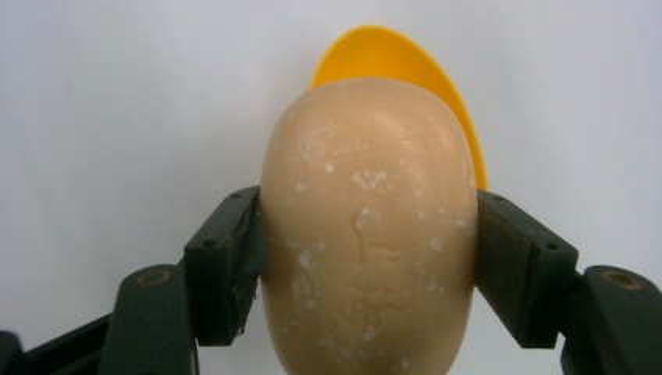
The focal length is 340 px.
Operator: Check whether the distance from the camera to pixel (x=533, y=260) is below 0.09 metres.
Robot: yes
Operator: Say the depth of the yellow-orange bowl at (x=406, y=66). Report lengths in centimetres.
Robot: 19 centimetres
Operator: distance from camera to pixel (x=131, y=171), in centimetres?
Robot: 17 centimetres
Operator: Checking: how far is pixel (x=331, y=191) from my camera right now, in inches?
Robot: 3 inches
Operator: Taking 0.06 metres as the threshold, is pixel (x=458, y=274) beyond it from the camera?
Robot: yes
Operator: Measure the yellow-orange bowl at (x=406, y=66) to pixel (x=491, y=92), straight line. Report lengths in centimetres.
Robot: 6 centimetres
